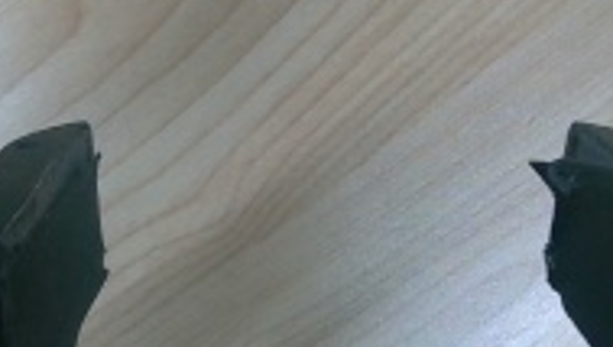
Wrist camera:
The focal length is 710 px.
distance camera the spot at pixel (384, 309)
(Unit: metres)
Maybe 0.178 m.
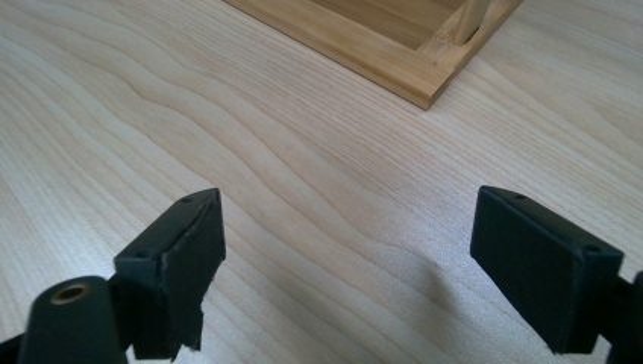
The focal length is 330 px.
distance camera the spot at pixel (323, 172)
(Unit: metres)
Maybe 0.140 m.
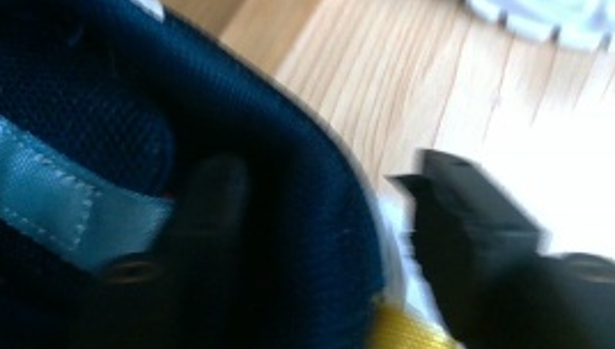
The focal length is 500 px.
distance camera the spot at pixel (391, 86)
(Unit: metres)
Maybe 0.177 m.
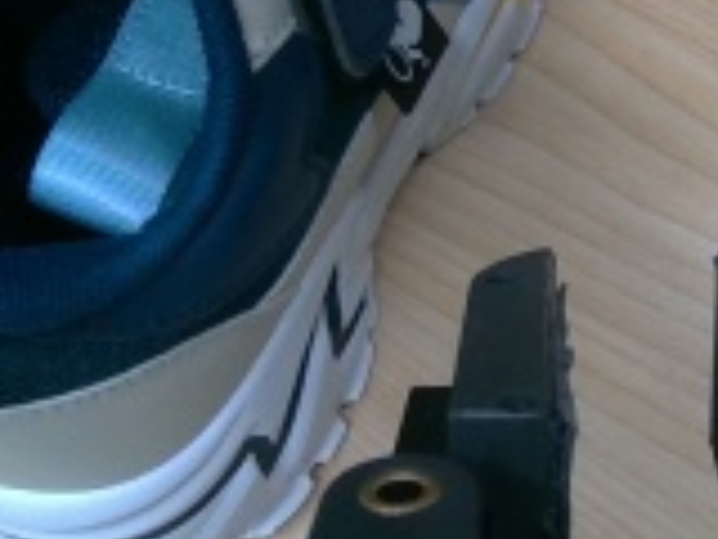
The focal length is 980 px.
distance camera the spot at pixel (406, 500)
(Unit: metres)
Maybe 0.074 m.
